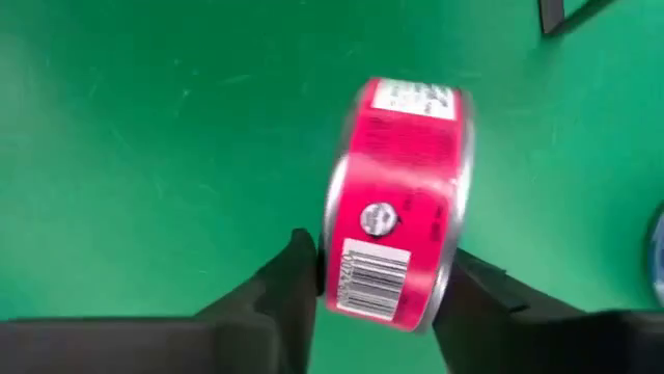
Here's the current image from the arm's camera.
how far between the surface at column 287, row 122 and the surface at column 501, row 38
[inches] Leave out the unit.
4.4
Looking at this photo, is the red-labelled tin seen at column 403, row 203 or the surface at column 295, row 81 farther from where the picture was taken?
surface at column 295, row 81
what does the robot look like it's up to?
Gripping or picking up a tin
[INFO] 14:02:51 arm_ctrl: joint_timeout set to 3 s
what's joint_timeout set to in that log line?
3 s
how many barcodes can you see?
There's one barcode in view.
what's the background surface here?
A scuffed green surface
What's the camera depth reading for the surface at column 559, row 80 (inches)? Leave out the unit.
6.4
